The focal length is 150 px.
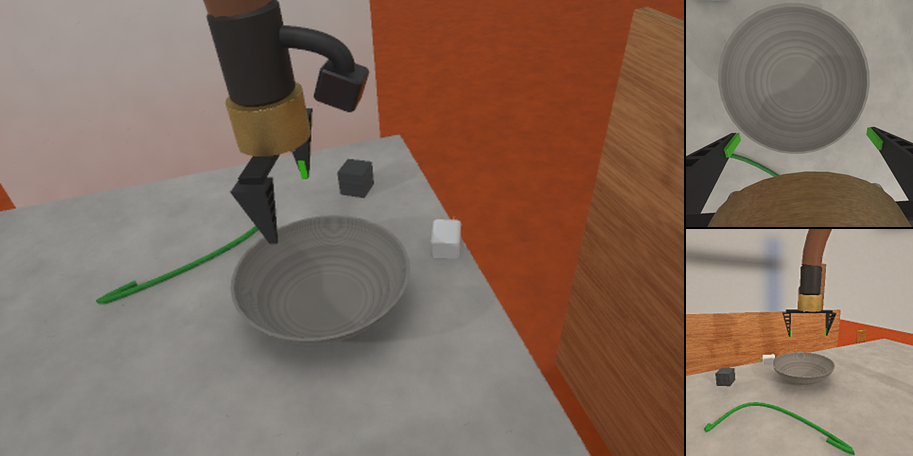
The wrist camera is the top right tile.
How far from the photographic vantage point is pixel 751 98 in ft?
0.670

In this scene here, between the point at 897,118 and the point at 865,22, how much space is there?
5.92 inches

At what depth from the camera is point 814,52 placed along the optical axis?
19.2 centimetres

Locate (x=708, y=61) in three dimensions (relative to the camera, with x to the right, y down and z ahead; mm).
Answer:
(-117, -66, 204)

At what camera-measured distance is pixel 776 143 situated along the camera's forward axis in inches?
8.06

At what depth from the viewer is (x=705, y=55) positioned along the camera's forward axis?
0.201 meters

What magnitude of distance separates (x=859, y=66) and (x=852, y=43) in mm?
27

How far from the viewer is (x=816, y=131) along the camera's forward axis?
0.214 meters

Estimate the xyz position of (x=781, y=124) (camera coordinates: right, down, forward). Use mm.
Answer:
(-24, 16, 220)

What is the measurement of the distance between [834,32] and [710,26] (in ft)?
0.482

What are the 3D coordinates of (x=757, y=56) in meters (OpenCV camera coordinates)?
(-0.050, -0.068, 0.187)

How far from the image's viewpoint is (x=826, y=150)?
0.829 ft

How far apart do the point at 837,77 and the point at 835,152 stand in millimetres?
128

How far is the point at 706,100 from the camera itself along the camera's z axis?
0.223 metres

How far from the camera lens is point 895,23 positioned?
0.184 meters

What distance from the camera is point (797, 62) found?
0.653 ft
